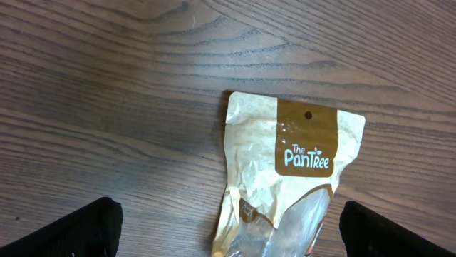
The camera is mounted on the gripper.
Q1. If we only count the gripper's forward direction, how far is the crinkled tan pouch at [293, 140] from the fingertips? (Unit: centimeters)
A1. 11 centimeters forward.

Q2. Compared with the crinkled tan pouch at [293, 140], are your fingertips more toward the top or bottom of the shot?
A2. Bottom.

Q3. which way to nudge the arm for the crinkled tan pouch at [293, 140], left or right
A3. right

